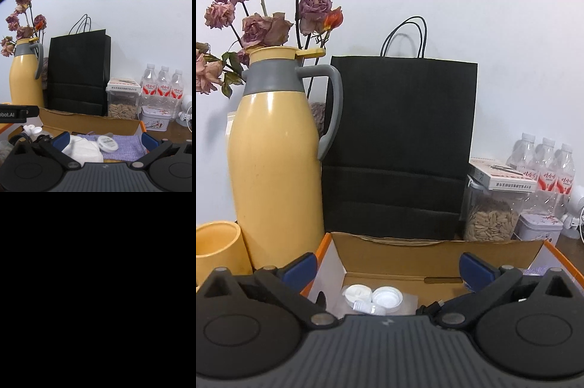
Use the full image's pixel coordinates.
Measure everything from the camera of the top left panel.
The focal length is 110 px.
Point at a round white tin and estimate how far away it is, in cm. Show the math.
Location: (108, 144)
Endpoints: (96, 140), (117, 149)
Apparent span = sqrt((117 - 96)^2 + (149 - 140)^2) = 23 px
Physical span: about 3.9 cm
Distance = focal length * physical span / apparent span = 110 * 3.9 / 23 = 18.7 cm
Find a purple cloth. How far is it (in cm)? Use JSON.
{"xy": [128, 146], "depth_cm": 19.5}
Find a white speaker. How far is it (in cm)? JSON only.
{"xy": [186, 108], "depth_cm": 36.5}
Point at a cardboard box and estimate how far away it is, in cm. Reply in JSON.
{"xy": [91, 122], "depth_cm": 28.9}
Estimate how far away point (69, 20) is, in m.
0.397
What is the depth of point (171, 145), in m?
0.076
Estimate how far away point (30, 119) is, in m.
0.274
